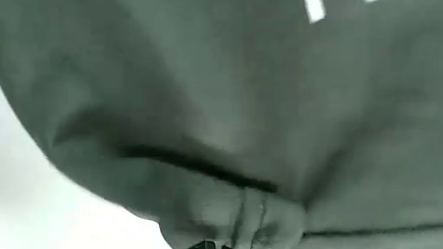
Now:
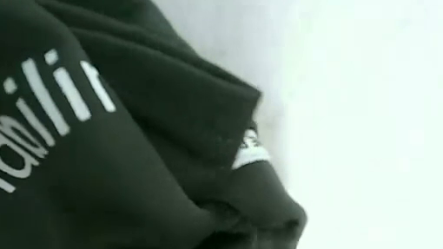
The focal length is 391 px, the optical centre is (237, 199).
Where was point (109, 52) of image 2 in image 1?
out of view
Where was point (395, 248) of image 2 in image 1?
out of view
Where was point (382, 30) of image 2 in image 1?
out of view
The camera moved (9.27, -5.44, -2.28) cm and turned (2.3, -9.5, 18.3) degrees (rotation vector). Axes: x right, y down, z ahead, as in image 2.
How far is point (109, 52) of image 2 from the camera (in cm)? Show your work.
Same point in image 1: out of view, so can't triangulate
Depth by eye ≈ 9.8 cm
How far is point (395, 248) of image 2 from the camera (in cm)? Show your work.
Same point in image 1: out of view, so can't triangulate
Depth by eye ≈ 13.3 cm
